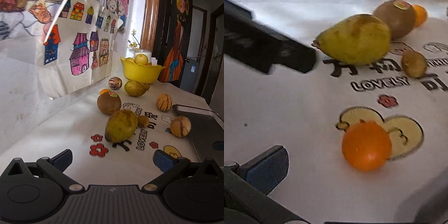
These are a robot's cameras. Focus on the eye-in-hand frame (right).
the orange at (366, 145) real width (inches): 1.3
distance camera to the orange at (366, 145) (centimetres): 17.7
